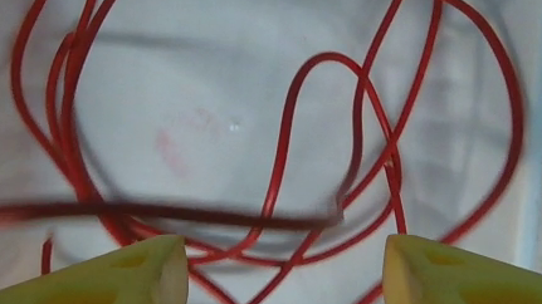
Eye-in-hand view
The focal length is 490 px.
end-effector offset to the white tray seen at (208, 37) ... 2.8 cm left / 0.5 cm up / 10.3 cm forward
